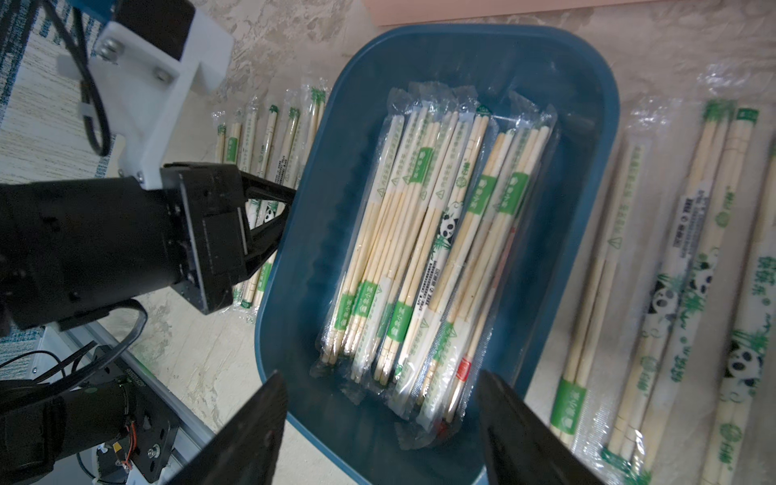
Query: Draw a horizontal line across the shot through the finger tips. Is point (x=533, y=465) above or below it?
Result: Below
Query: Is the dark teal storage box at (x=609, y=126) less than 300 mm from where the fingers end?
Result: Yes
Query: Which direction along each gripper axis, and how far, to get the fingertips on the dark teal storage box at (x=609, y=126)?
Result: 100 mm to the right, 76 mm up, 69 mm forward
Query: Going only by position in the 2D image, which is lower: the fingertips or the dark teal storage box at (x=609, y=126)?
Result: The fingertips
